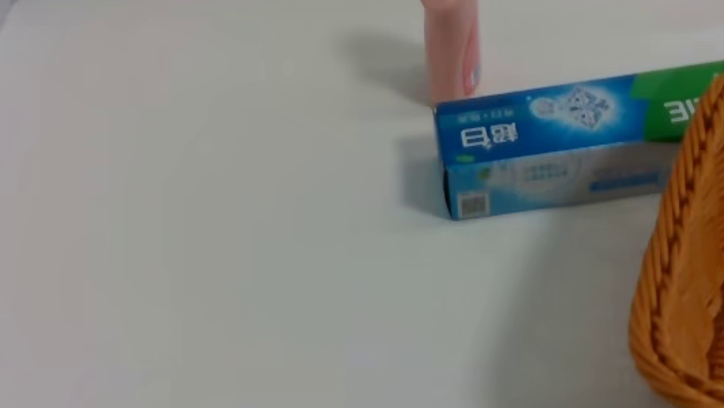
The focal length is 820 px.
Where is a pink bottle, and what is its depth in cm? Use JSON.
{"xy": [449, 21], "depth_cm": 49.2}
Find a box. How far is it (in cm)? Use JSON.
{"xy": [596, 137], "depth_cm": 45.0}
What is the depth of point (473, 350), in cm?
41.8
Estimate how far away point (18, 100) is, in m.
0.556
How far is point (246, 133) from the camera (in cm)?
52.9
